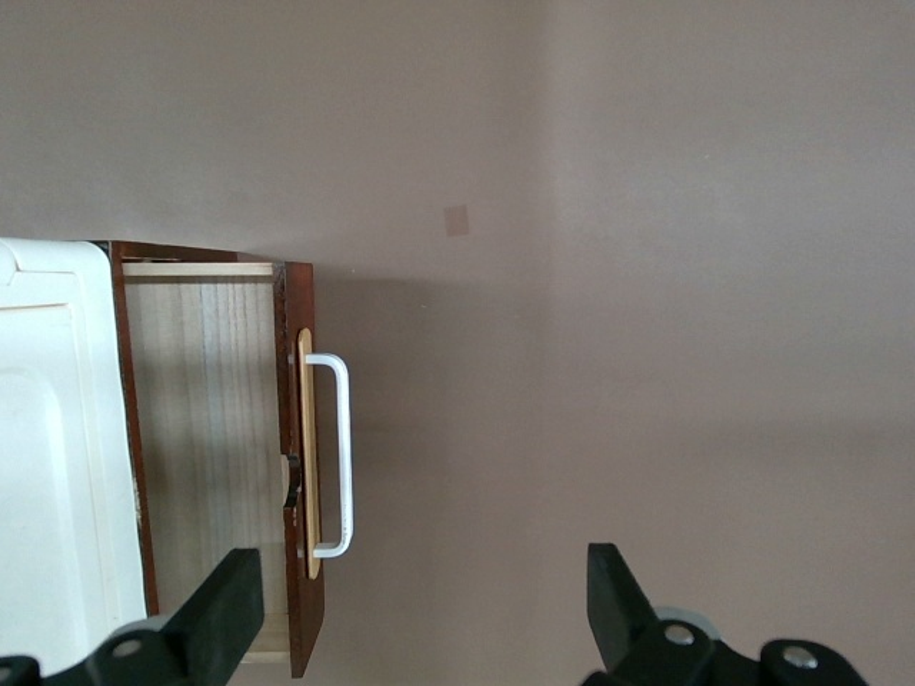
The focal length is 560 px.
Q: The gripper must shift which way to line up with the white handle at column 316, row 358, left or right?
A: left
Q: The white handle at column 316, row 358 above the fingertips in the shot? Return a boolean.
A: True
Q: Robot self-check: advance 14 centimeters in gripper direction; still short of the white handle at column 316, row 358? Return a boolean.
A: True
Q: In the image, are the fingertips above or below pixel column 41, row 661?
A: Above
